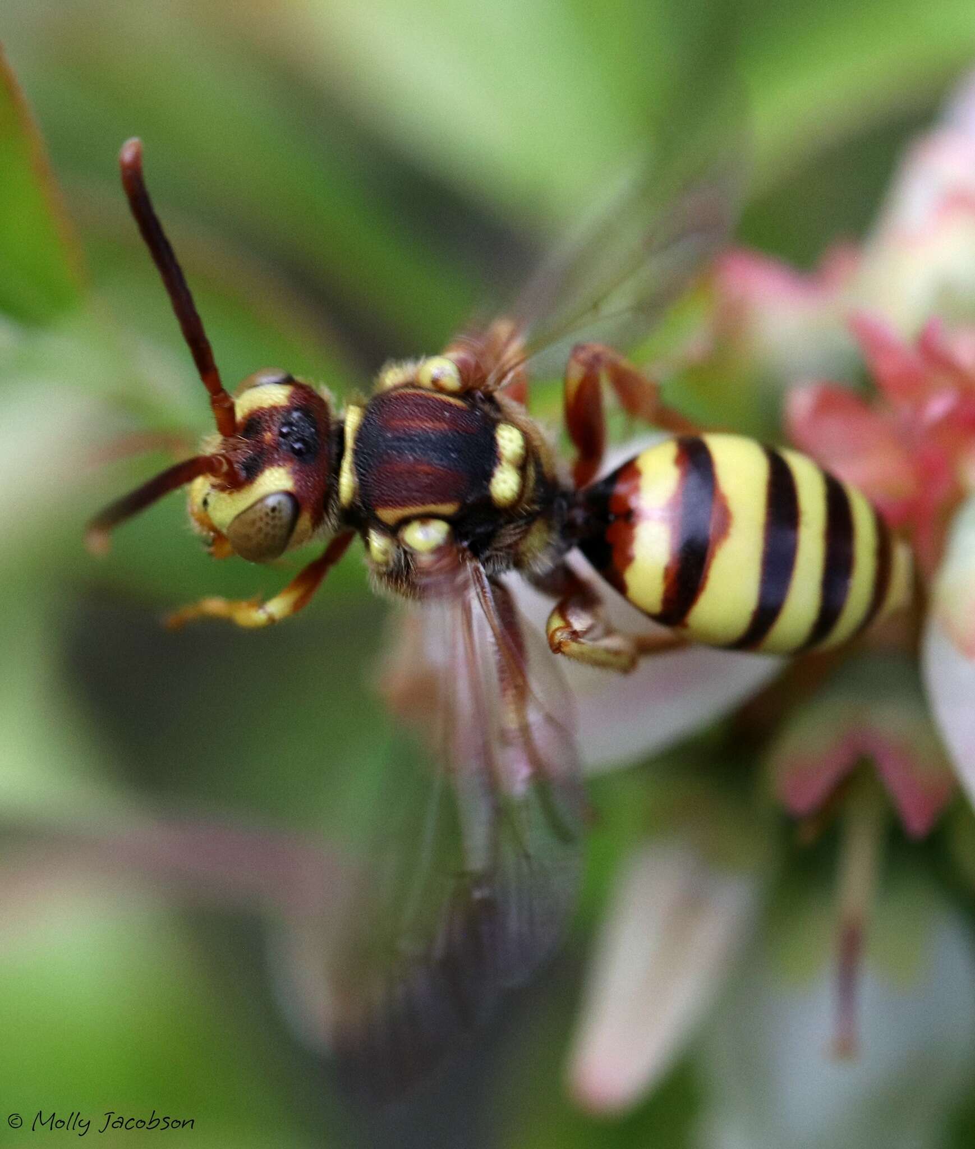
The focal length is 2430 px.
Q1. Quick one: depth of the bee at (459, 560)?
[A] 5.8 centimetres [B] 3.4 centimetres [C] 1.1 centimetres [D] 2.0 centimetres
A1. B

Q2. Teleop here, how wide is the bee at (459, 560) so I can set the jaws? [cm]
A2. 1.3 centimetres

